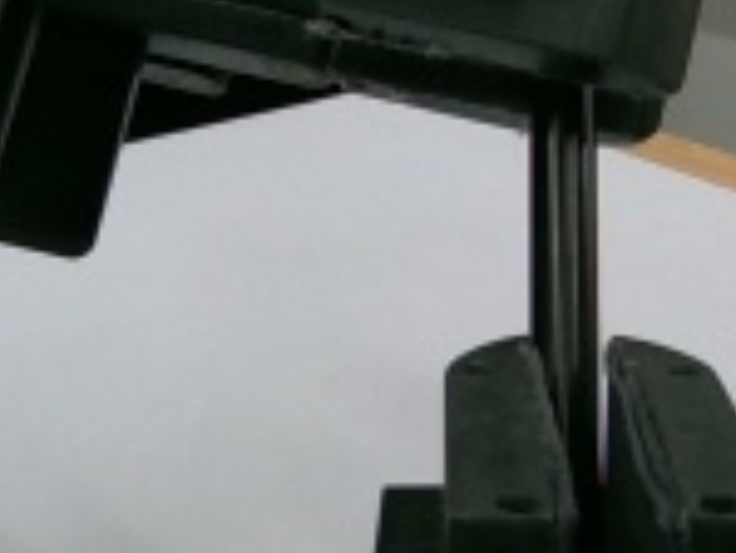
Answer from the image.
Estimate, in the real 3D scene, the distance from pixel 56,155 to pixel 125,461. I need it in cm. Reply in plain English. The 3D distance between pixel 56,155 and pixel 125,461 comes to 14.5cm.
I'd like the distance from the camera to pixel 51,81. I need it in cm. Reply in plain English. Seen from the camera, pixel 51,81 lies at a depth of 15.6cm.
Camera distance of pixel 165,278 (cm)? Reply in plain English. Pixel 165,278 is at a depth of 38.2cm.
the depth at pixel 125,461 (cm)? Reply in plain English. From where the picture was taken, pixel 125,461 is about 28.5cm away.
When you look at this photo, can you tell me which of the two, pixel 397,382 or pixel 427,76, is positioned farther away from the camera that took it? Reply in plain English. Given pixel 397,382 and pixel 427,76, the farther one from the lens is pixel 397,382.
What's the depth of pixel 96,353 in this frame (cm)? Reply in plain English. Pixel 96,353 is at a depth of 33.5cm.
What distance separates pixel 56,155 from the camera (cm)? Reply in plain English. Pixel 56,155 appears at a camera distance of 15.7cm.
